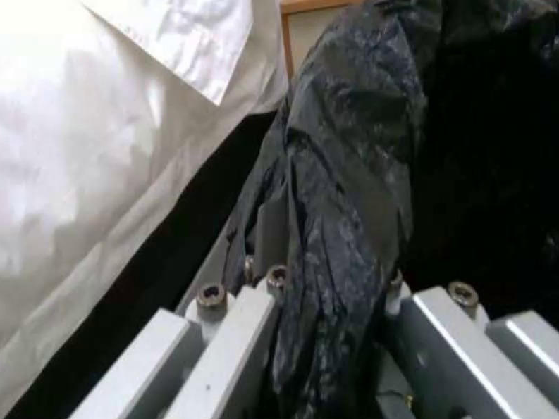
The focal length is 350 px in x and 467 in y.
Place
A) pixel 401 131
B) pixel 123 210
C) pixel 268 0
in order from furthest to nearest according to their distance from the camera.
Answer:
pixel 268 0
pixel 123 210
pixel 401 131

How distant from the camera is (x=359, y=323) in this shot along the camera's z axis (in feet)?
0.284

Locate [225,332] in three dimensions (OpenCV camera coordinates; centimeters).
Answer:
(-1.3, 2.2, 8.2)

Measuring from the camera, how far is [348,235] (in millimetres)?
94

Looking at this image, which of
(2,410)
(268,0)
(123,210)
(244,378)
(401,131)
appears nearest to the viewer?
(244,378)

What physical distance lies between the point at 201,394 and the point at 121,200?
306mm

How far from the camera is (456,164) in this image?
0.184 m

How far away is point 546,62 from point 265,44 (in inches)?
15.36

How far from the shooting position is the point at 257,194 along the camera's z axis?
0.431ft

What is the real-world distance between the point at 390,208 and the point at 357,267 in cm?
1.8

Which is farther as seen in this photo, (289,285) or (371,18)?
(371,18)

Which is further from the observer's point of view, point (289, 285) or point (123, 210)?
point (123, 210)

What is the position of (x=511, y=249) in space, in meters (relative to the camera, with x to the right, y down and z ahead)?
(0.139, 0.018, 0.205)

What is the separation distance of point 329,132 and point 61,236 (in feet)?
0.855

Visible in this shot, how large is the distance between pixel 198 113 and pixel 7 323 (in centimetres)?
26.7

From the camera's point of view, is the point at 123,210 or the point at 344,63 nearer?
the point at 344,63

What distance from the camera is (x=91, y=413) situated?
65 millimetres

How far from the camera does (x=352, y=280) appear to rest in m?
0.090

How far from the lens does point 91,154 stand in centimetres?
30.2

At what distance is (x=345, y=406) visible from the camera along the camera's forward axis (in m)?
0.085

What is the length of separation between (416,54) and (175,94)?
319mm

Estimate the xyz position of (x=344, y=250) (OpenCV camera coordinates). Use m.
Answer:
(0.017, 0.008, 0.093)

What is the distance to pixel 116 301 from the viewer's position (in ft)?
1.323
